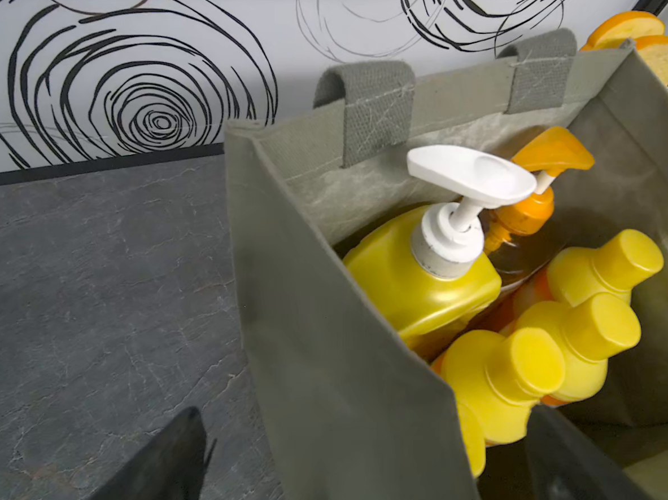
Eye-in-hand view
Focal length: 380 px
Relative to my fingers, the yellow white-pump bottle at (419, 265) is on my right.
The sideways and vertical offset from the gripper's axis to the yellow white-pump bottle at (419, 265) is 3.0 cm to the right and 3.3 cm down.
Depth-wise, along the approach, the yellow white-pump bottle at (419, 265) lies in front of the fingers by 10.8 cm.
